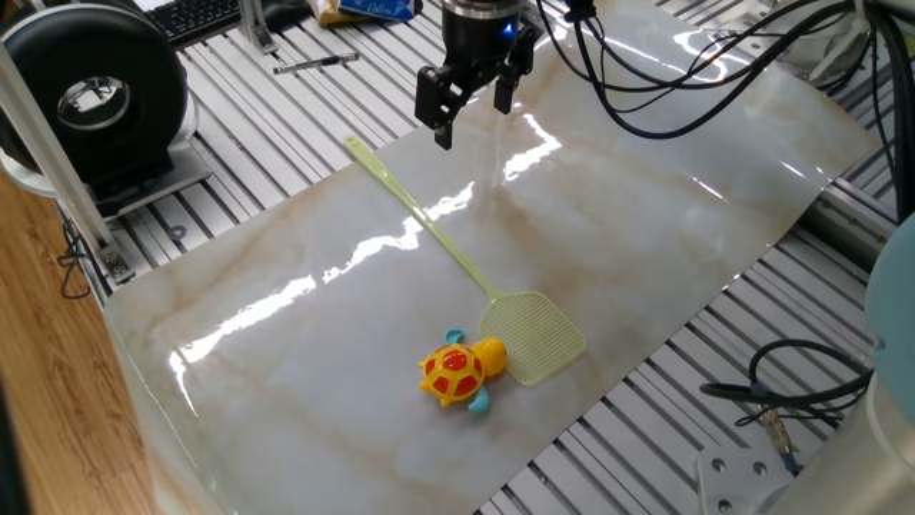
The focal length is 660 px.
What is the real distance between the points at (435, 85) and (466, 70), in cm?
4.2
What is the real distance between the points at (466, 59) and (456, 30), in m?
0.04
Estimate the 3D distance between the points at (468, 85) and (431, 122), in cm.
5.2
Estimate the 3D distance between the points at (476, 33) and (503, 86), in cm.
13.0
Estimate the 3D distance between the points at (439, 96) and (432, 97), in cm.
0.9
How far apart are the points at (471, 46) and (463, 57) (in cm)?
2.2
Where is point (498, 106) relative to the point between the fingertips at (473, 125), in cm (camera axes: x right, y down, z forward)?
2.8, -2.5, 1.8
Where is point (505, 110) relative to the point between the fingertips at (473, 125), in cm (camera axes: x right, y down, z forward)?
3.6, -1.9, 1.2
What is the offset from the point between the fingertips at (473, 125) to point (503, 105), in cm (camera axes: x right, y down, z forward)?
3.4, -2.5, 0.9
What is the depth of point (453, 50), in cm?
63.7
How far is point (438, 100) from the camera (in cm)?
65.4
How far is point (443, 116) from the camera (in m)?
0.68
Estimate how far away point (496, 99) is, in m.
0.76
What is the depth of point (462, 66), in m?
0.65
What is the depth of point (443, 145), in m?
0.72
